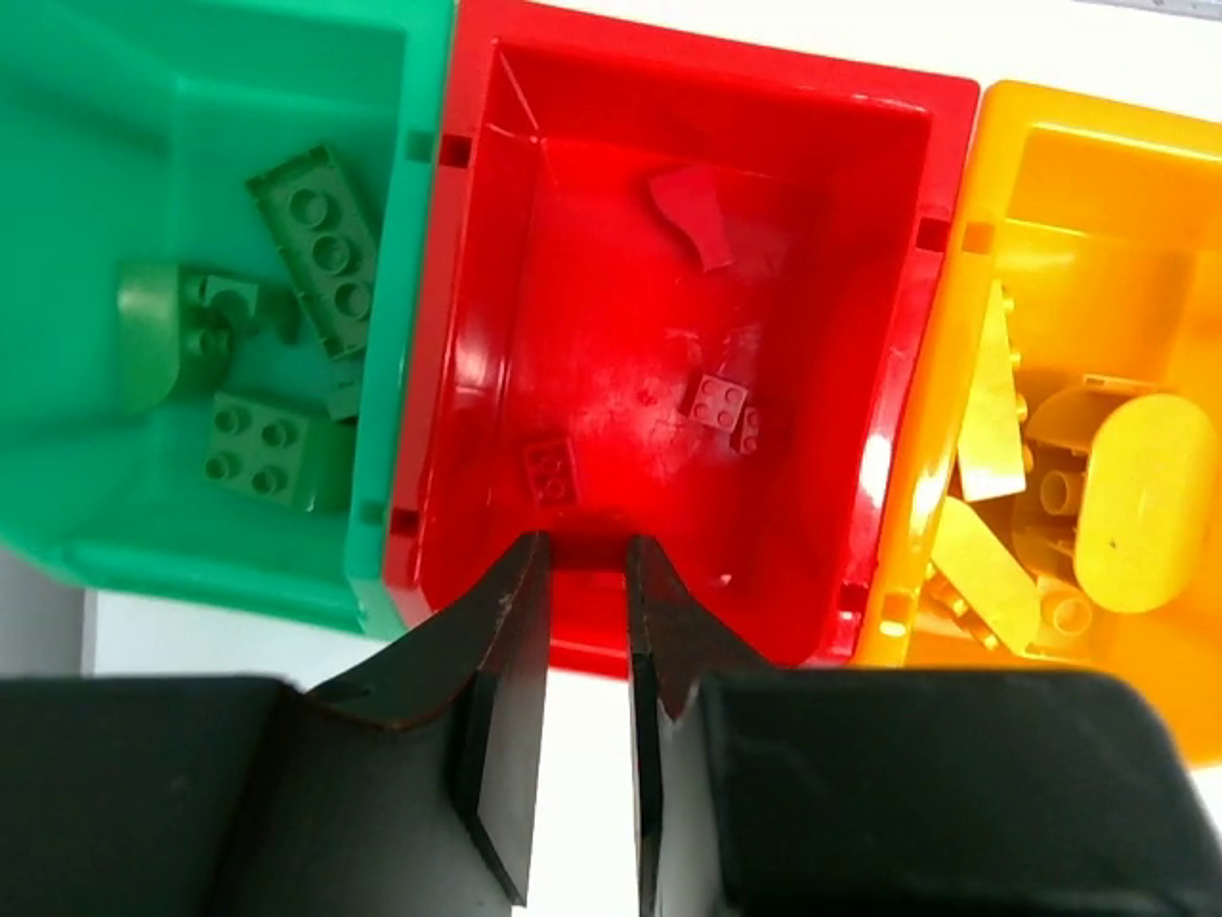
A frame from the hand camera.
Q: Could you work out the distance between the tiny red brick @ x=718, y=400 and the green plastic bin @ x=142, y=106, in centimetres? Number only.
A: 20.1
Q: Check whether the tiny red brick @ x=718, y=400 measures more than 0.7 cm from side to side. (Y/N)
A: Y
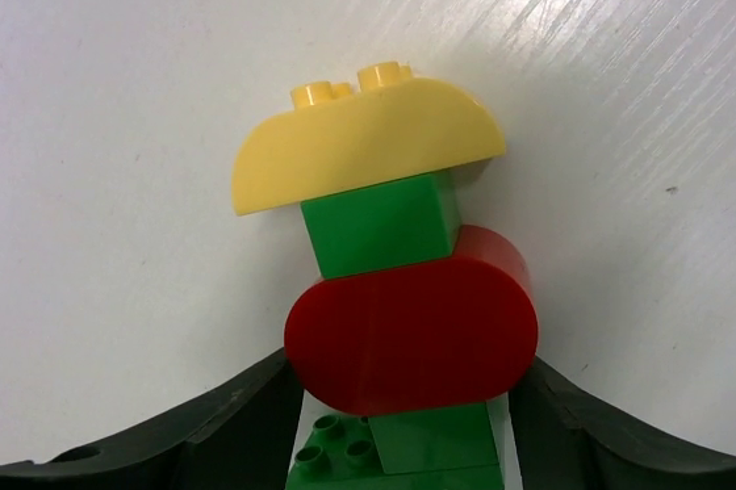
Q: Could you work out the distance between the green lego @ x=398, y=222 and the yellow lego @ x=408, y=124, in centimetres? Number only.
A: 2.1
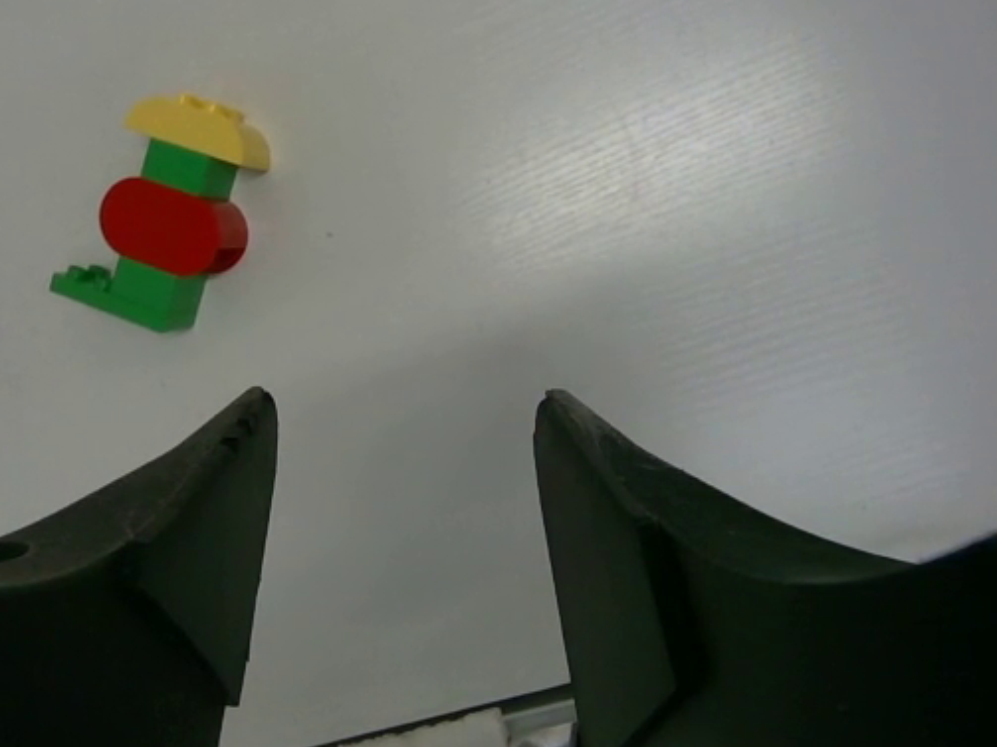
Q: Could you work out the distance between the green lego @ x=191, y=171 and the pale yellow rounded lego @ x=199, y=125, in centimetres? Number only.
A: 2.0
